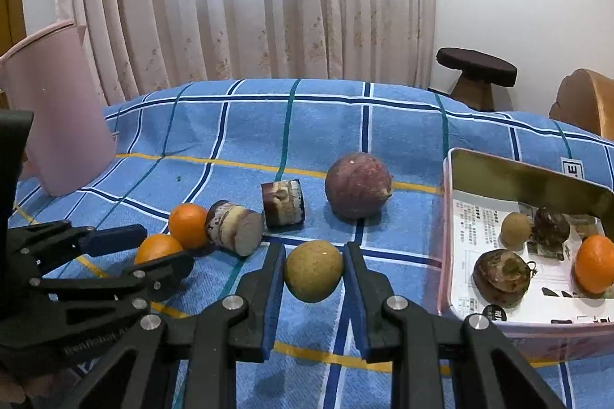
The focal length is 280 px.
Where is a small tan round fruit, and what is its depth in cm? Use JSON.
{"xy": [314, 265], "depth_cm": 10.8}
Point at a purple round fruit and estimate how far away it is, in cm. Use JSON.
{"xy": [358, 183], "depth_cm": 19.0}
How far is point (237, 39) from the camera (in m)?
1.02
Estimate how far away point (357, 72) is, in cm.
153.9
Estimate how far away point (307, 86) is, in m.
0.29
